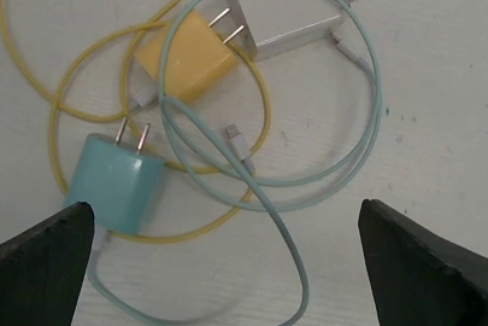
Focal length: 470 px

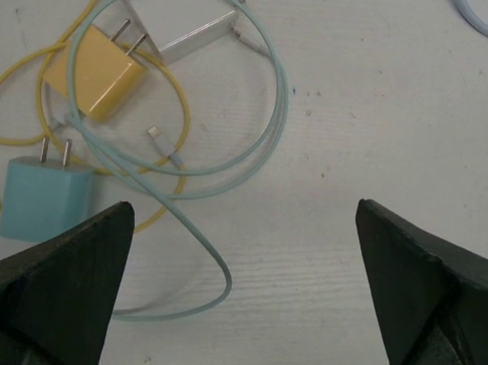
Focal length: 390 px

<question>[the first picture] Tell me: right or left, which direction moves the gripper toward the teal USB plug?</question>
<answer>left</answer>
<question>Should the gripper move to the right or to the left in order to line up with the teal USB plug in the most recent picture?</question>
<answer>left</answer>
